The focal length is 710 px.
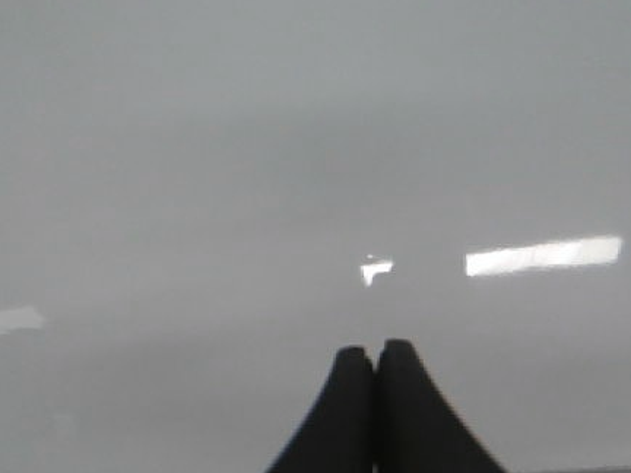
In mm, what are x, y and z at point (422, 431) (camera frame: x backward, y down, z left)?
(-87, 23, -13)

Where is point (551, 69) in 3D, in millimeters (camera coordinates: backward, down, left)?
(-204, -49, -69)

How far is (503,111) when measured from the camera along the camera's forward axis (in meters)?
0.21

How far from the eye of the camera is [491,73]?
0.677 ft

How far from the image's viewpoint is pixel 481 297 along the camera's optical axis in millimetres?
211

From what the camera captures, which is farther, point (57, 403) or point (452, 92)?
point (57, 403)

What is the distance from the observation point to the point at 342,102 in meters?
0.21

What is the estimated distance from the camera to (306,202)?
0.712 feet

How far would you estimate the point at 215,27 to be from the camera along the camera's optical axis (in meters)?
0.22

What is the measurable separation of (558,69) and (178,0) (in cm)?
11.6

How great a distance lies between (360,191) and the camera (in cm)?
21.4

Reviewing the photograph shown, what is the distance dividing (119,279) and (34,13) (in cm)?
8.6

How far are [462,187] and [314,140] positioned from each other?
1.83 inches

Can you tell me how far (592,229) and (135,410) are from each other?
0.488 feet

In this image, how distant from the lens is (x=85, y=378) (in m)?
0.23

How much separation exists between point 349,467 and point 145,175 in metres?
0.16

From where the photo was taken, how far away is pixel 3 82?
229mm

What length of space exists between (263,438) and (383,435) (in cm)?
13.8

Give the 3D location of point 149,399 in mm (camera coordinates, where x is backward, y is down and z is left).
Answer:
(-228, 50, 50)

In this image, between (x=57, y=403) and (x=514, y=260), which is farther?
(x=57, y=403)
